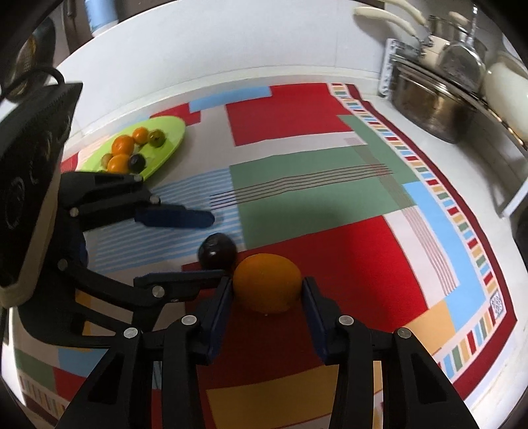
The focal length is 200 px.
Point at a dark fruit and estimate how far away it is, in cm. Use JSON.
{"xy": [217, 252], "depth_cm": 13.3}
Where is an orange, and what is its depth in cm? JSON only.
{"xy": [266, 280], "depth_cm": 10.2}
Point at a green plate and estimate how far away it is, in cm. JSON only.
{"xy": [171, 125], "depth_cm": 26.5}
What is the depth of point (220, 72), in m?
0.300
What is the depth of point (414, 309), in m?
0.121
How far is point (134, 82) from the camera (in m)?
0.252
